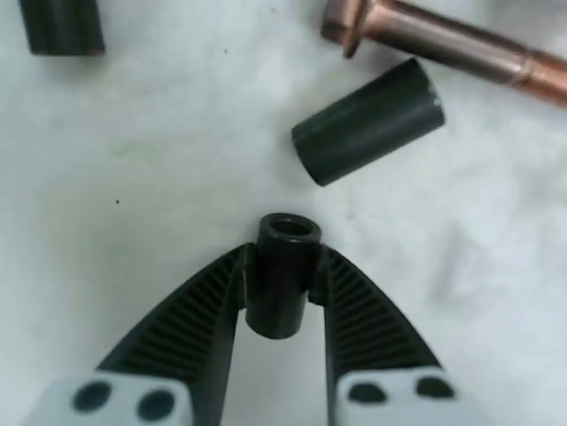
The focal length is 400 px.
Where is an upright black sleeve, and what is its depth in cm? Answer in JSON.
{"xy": [282, 294], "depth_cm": 13.0}
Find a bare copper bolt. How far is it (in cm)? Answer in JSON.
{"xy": [442, 44], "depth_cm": 10.4}
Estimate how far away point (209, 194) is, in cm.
13.8
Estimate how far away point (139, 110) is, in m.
0.13
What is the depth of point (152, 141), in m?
0.13
